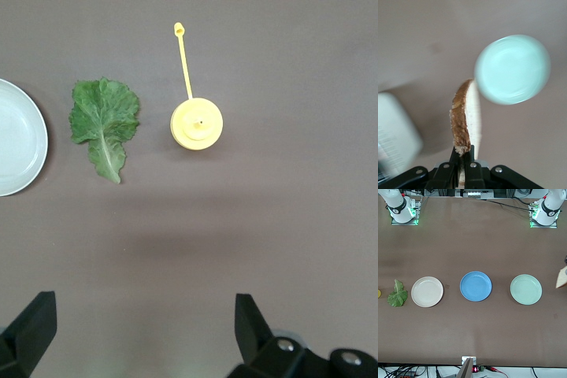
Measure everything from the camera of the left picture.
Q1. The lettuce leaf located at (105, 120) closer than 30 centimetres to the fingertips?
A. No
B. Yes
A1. A. No

